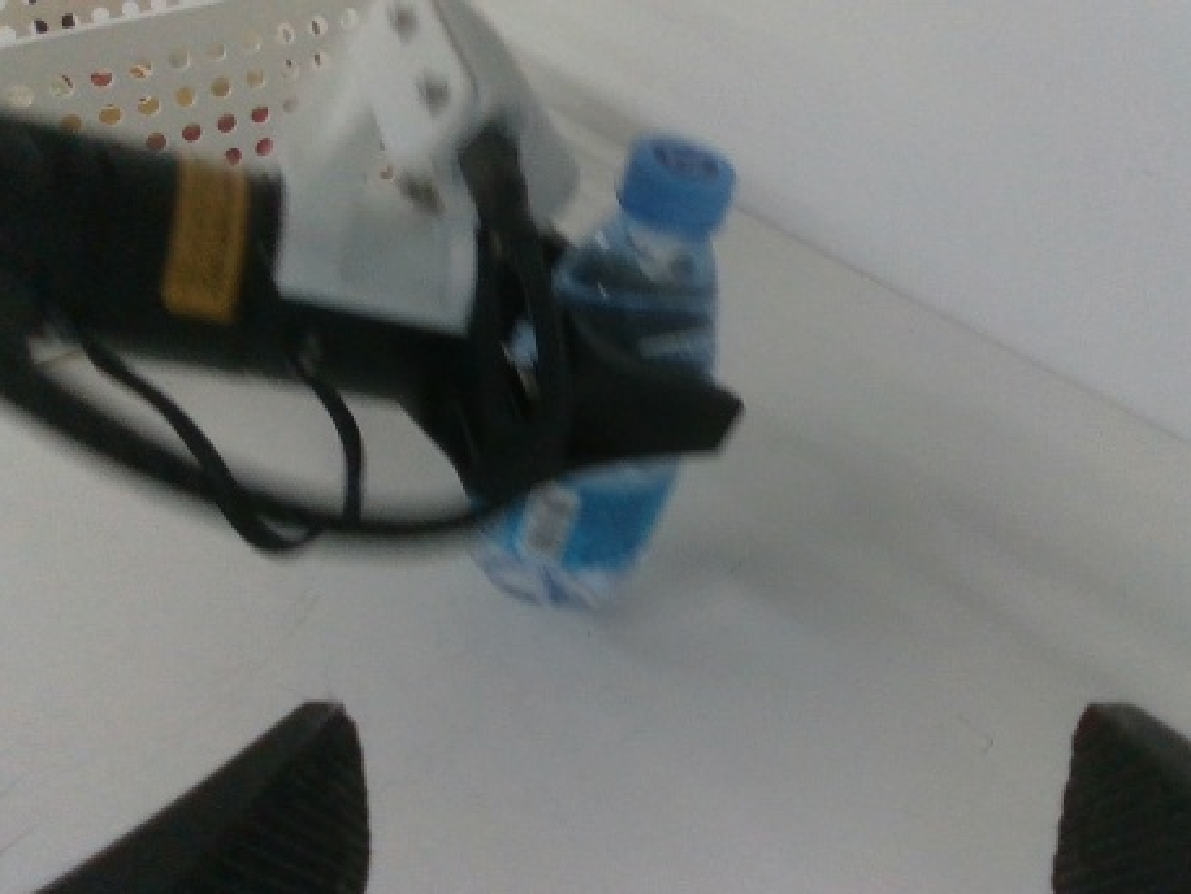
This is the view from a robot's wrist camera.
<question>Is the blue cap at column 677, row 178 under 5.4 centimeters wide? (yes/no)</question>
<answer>Yes.</answer>
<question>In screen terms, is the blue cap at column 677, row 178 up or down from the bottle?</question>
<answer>Up.</answer>
